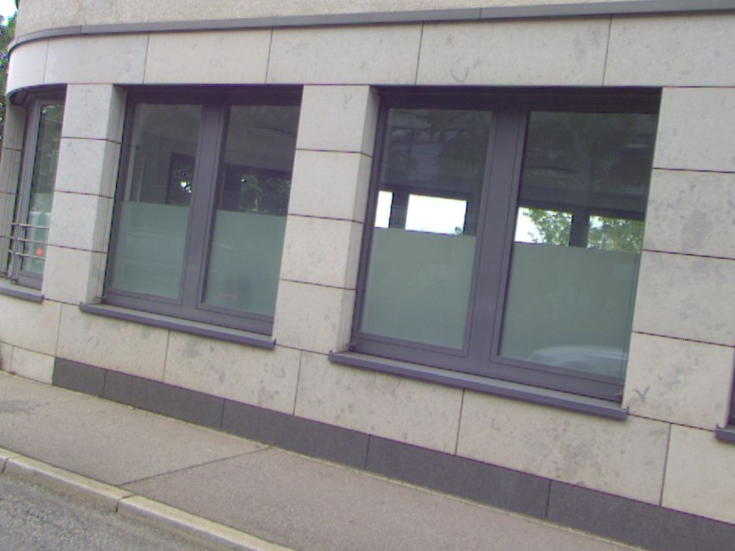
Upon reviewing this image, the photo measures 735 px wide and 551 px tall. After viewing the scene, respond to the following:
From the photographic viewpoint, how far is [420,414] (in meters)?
5.99

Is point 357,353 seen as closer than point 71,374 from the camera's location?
Yes

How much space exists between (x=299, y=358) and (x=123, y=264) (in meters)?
2.37

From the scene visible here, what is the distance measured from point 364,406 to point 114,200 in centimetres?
326

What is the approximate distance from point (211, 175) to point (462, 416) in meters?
3.03

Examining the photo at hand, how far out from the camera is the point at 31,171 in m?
8.61

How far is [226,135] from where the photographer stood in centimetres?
724

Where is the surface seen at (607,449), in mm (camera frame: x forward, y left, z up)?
(5379, -1514, -1060)

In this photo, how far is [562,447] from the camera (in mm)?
5503

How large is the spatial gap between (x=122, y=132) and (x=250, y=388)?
9.06 ft

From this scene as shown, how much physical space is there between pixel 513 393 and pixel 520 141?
1709mm

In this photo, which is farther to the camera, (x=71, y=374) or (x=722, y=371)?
(x=71, y=374)

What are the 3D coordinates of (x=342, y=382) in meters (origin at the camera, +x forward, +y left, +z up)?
(6.30, 0.20, -0.78)

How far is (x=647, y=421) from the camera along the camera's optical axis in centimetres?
529

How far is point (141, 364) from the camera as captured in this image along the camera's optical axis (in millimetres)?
7231

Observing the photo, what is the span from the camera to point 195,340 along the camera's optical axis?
22.8 feet

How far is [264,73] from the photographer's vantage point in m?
6.80

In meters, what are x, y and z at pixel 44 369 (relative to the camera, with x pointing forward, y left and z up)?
(7.79, 3.07, -0.86)

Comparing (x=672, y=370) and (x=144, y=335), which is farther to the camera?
(x=144, y=335)

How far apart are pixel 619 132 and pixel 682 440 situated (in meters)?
3.42

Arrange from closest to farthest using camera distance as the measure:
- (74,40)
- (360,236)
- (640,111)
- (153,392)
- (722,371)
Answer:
(722,371), (640,111), (360,236), (153,392), (74,40)

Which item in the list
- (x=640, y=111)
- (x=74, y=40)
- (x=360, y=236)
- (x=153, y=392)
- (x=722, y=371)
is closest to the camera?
(x=722, y=371)

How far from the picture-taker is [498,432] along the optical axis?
18.8 feet
